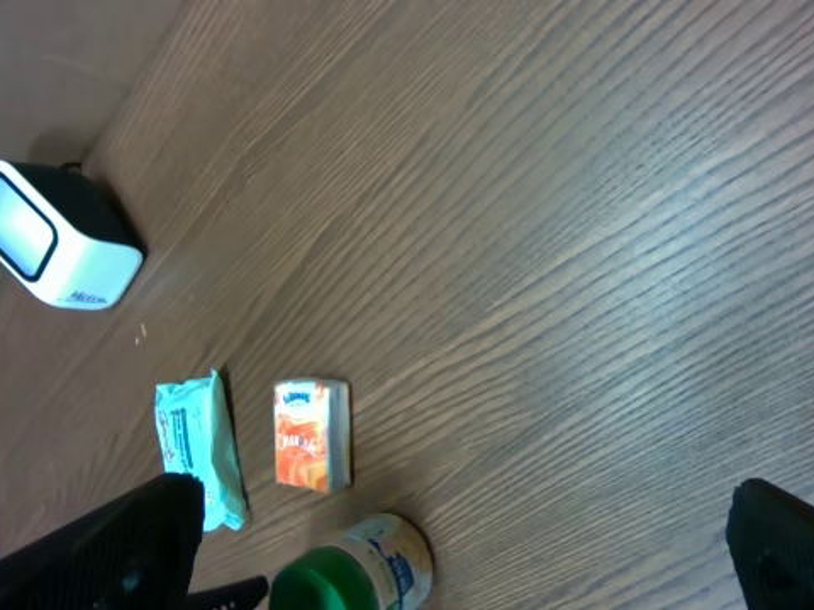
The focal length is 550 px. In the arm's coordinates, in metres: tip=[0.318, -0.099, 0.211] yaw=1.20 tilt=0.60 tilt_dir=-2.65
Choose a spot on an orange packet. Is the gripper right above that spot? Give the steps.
Orange packet: pixel (312, 458)
Where the gripper would land: (664, 350)
Error right in the image ≈ -0.227 m
Error up in the image ≈ -0.089 m
Image right, in the arm's axes = (cos(yaw), sin(yaw)) = (cos(1.20), sin(1.20)) = (0.362, 0.932)
Image up, in the arm's axes = (-sin(yaw), cos(yaw)) = (-0.932, 0.362)
Move = error right · image right + error up · image up = -0.227 · (0.362, 0.932) + (-0.089) · (-0.932, 0.362) = (0.001, -0.244) m
Goal = tip + move = (0.318, -0.099) + (0.001, -0.244) = (0.319, -0.343) m
Distance to move = √(0.001² + (-0.244)²) = 0.244 m
Lined up (within 0.02 m)? 0.244 ≥ 0.02, so no
